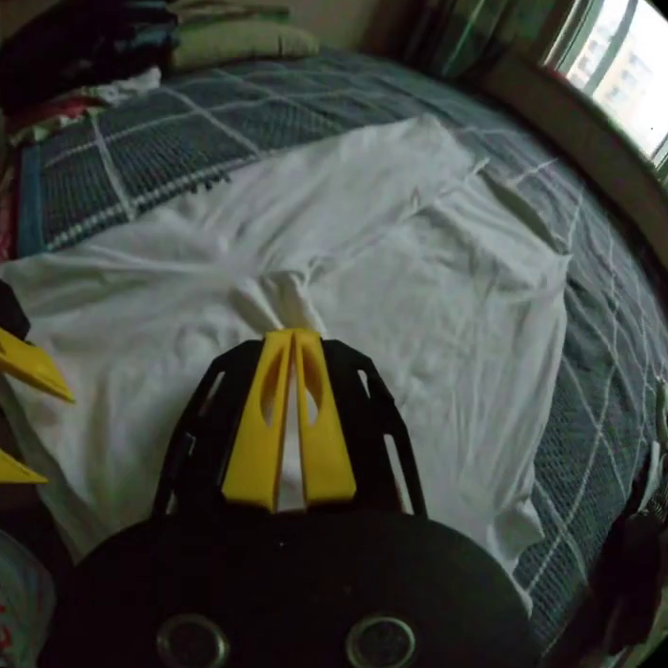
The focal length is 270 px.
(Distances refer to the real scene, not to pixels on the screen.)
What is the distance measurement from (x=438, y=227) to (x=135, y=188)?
390mm

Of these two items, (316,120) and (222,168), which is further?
(316,120)

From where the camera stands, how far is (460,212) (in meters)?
0.380

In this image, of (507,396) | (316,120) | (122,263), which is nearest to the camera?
(122,263)

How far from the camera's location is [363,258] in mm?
278

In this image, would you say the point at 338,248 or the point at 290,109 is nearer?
the point at 338,248

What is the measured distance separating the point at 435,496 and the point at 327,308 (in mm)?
195

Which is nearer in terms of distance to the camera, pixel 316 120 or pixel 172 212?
pixel 172 212

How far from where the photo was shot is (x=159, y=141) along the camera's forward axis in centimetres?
28.7

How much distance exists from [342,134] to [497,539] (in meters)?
0.604

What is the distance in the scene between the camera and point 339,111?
17.67 inches

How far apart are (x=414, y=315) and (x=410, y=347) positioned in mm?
36

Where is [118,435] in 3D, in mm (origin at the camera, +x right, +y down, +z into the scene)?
(-152, 73, 145)

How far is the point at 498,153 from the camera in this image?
625mm

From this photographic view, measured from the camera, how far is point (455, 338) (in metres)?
0.274

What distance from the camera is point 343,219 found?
0.968 feet

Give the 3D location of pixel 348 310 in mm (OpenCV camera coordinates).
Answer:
(13, -22, 248)

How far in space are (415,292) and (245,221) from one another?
0.194 m

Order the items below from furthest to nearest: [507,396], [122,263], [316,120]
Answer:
[316,120] → [507,396] → [122,263]

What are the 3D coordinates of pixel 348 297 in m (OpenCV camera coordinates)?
(0.014, -0.034, 0.253)

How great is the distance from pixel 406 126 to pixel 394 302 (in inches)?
19.44

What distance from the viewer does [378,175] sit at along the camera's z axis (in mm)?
356

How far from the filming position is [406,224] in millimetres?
325
